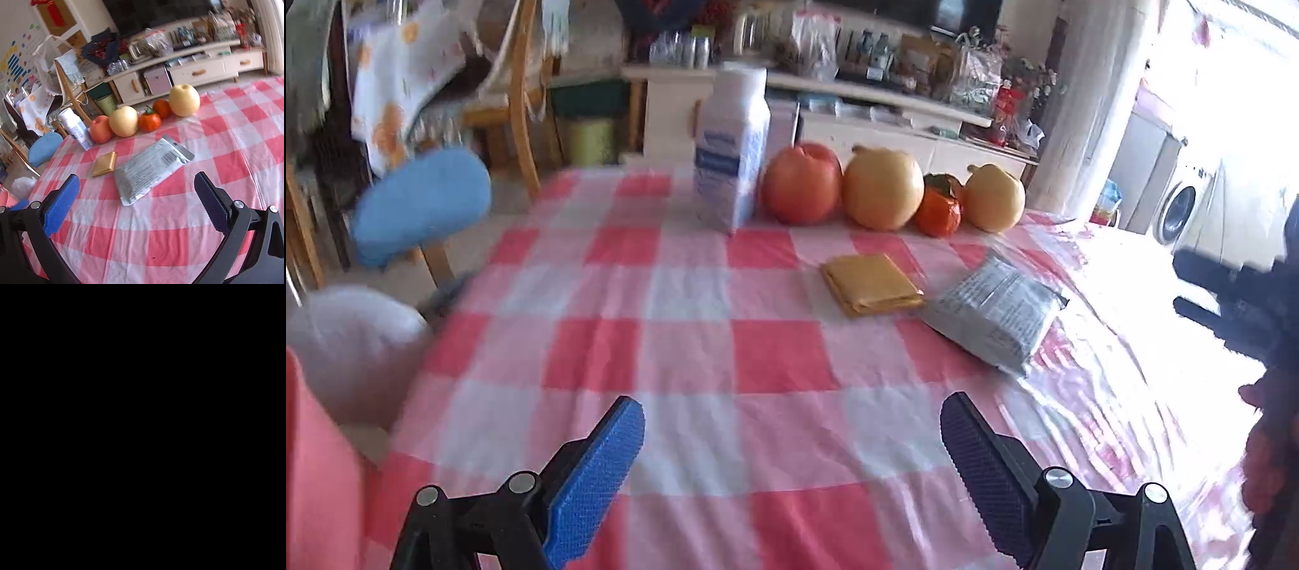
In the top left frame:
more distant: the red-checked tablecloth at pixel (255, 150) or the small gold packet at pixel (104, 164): small gold packet
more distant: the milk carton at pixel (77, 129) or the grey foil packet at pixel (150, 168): milk carton
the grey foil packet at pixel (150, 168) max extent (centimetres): 14
